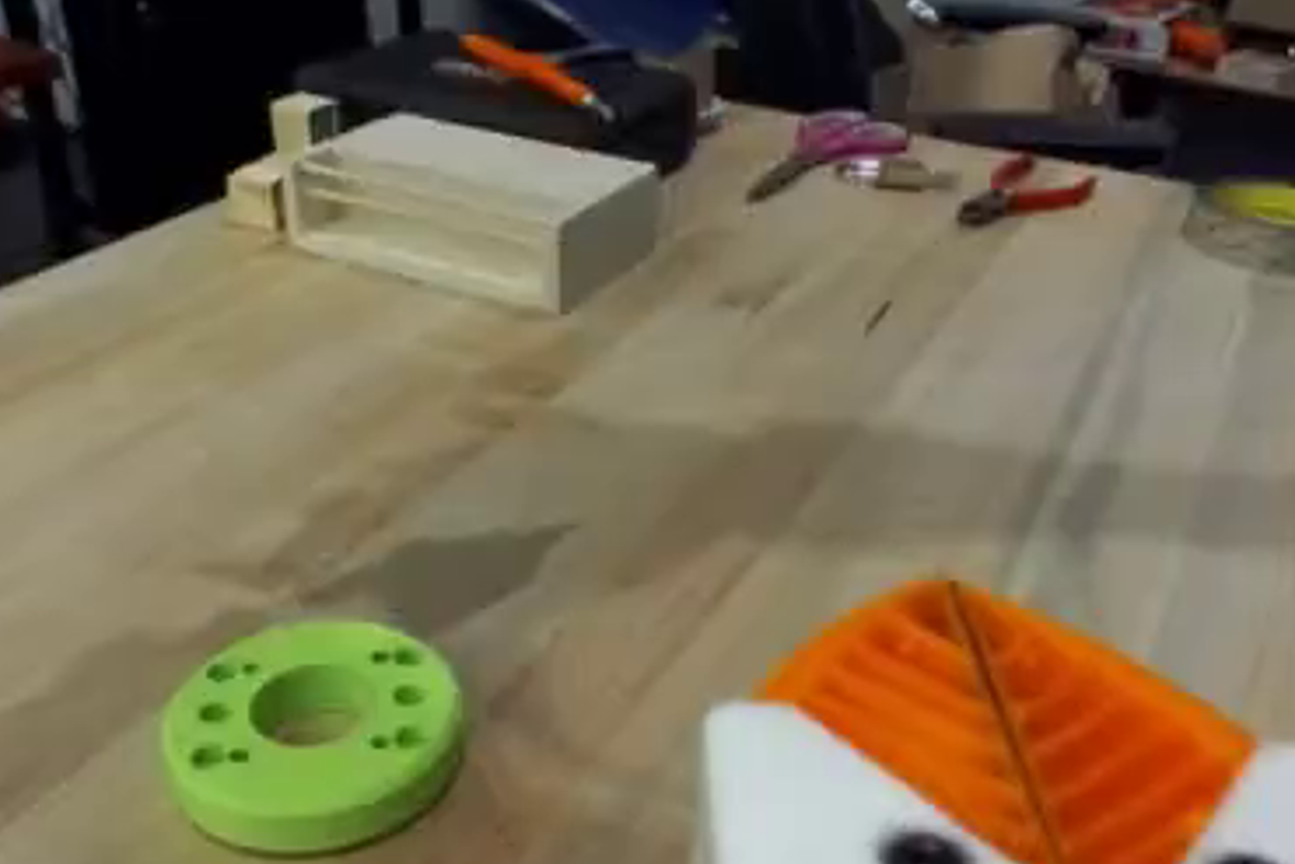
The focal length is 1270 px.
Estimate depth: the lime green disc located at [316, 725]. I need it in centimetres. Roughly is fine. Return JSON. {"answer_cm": 40}
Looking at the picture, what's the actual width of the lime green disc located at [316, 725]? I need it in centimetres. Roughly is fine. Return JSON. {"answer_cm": 9}
